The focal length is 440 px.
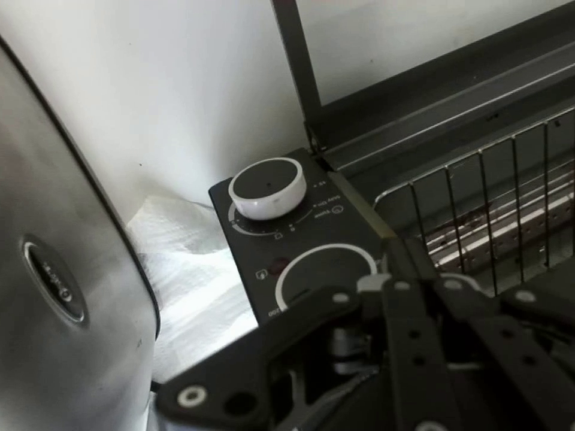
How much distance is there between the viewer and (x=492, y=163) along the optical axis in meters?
0.264

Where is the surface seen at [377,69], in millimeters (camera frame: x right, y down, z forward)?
(61, -99, 295)

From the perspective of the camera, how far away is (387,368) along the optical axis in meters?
0.087

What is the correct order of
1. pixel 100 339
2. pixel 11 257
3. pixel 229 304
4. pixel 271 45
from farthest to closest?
1. pixel 229 304
2. pixel 271 45
3. pixel 100 339
4. pixel 11 257

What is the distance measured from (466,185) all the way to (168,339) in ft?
0.798

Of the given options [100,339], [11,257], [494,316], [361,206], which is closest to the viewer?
[494,316]

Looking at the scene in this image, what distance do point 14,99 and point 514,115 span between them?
30.2 centimetres

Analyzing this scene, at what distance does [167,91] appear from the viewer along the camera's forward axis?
0.267 metres

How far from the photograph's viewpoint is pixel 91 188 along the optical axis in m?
0.264

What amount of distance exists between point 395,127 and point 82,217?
0.198 metres

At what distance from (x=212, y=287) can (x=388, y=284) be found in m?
0.222

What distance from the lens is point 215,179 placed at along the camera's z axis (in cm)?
30.6

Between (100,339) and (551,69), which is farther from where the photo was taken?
(551,69)

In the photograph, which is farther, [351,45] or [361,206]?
[351,45]

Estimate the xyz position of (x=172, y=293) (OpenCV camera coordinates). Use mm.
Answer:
(-82, 56, 324)

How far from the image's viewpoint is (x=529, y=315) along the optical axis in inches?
4.28

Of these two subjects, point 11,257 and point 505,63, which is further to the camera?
point 505,63

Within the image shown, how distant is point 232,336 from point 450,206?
7.66 inches

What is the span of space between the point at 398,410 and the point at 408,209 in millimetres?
201

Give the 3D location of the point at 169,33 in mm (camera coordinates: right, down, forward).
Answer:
(-65, -101, 252)

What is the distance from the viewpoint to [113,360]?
0.695ft

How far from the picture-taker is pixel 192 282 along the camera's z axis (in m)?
0.324

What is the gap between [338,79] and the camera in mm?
288
